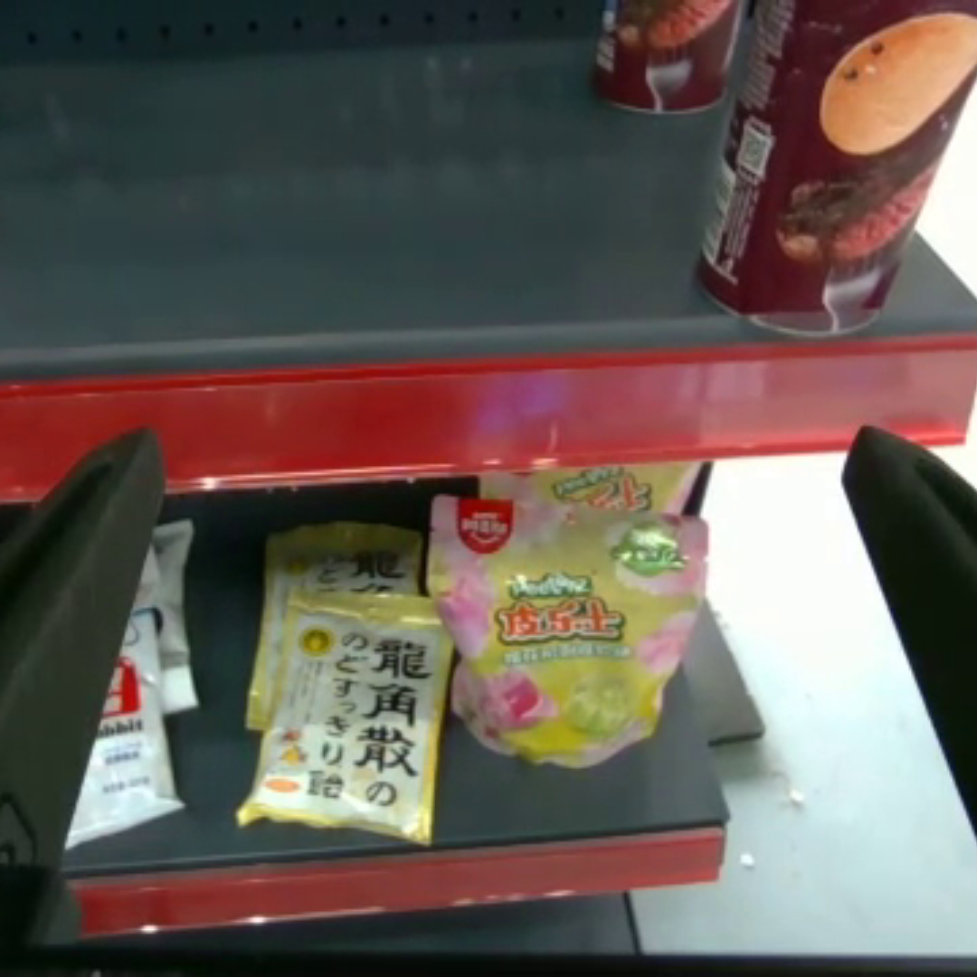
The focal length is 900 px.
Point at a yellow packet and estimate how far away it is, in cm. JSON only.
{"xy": [354, 736], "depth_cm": 65.6}
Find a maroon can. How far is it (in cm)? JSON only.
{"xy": [858, 80], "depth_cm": 25.4}
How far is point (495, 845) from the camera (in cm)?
62.6
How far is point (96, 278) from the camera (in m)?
0.34
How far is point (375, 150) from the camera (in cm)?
42.0
